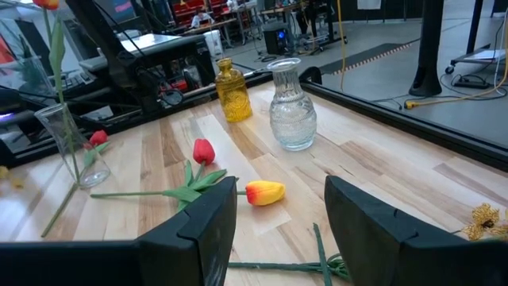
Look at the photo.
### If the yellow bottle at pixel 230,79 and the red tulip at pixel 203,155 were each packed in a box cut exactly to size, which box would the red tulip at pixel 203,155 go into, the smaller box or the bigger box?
the smaller box

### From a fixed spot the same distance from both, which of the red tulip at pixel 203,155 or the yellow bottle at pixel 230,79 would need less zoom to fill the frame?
the yellow bottle

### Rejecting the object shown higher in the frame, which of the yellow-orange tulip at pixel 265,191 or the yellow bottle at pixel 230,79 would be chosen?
the yellow-orange tulip

